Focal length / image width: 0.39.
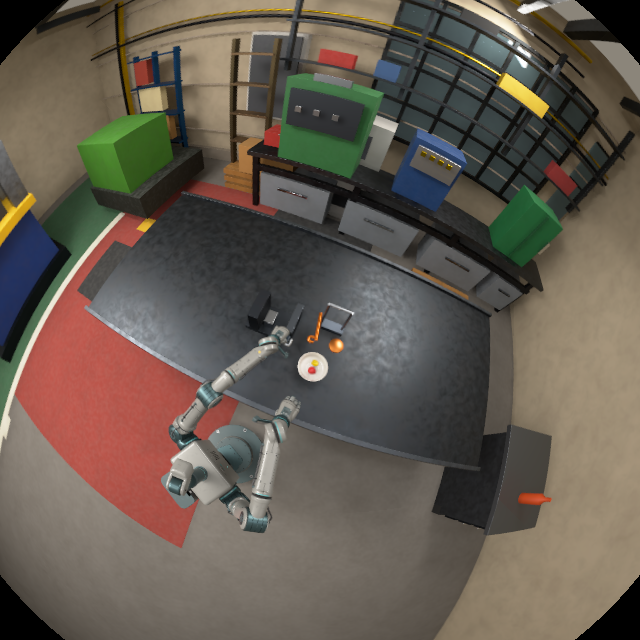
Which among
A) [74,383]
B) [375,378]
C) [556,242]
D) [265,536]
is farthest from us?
[556,242]

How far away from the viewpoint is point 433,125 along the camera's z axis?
2167 mm

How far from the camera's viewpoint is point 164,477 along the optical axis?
30.48 inches

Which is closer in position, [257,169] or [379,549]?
[379,549]

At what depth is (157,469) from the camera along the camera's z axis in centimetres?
162.2

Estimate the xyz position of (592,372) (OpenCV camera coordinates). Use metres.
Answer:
(2.952, 0.569, 1.436)

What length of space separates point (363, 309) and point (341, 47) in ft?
10.66

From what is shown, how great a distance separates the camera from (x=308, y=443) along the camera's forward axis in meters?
2.04

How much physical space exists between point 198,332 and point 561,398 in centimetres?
366.4

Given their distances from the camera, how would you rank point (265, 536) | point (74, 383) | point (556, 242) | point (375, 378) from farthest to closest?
point (556, 242) → point (74, 383) → point (265, 536) → point (375, 378)

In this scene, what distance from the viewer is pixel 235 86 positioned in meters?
1.95

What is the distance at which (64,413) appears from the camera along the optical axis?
4.970 feet

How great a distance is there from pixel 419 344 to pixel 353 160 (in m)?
1.86

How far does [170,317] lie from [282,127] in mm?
2105

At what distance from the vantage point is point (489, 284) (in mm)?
2881

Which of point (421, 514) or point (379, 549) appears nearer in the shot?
point (379, 549)

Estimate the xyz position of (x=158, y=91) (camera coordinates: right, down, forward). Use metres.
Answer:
(-2.508, -3.548, 2.027)

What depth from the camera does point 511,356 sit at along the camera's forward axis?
291.3cm

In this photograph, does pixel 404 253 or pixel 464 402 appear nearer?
pixel 464 402

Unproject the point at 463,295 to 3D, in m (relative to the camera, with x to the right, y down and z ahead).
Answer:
(2.014, -0.344, 3.050)

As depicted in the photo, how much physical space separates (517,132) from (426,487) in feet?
13.25

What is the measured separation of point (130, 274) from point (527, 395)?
4.48 m

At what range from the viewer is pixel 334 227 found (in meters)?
3.21
